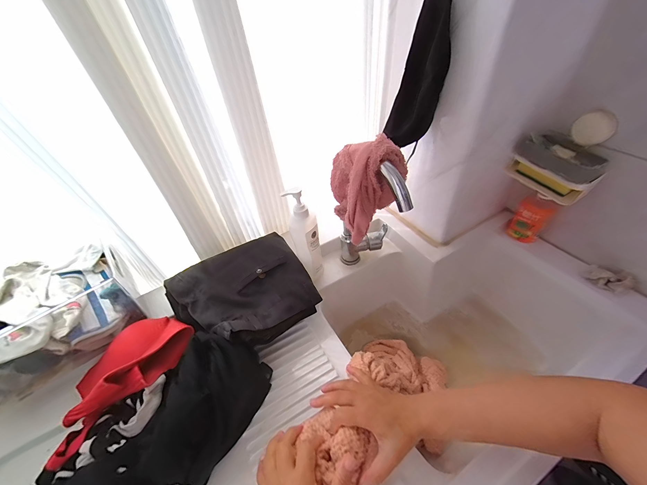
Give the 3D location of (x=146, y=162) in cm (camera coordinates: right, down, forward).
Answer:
(-28.7, -13.0, 44.3)

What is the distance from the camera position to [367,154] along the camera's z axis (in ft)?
1.347

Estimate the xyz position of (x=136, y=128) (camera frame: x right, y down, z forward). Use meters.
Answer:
(-0.279, -0.170, 0.408)

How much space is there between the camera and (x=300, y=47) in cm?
60.9

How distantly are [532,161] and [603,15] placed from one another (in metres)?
0.243

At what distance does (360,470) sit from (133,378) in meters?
0.364

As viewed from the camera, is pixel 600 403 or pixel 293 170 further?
pixel 293 170

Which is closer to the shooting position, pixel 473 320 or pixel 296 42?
pixel 296 42

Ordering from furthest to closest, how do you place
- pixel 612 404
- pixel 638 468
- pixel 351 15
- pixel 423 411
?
pixel 351 15 → pixel 423 411 → pixel 612 404 → pixel 638 468

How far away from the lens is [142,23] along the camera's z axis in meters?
0.350

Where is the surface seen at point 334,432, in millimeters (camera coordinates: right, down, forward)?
(16, 268, 385)

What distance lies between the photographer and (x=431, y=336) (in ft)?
2.342

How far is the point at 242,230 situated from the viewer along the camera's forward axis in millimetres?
660

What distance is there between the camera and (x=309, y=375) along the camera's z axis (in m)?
0.516

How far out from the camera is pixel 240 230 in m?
0.656

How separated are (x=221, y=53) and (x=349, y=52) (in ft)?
0.909

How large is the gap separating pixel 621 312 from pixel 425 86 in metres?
0.571

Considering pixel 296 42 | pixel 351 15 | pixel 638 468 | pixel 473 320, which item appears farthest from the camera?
pixel 473 320

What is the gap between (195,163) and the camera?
512 millimetres

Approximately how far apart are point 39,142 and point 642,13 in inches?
34.83

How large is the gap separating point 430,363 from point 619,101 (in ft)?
2.174

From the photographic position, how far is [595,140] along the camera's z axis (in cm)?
50.6

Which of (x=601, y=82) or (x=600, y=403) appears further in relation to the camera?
(x=601, y=82)
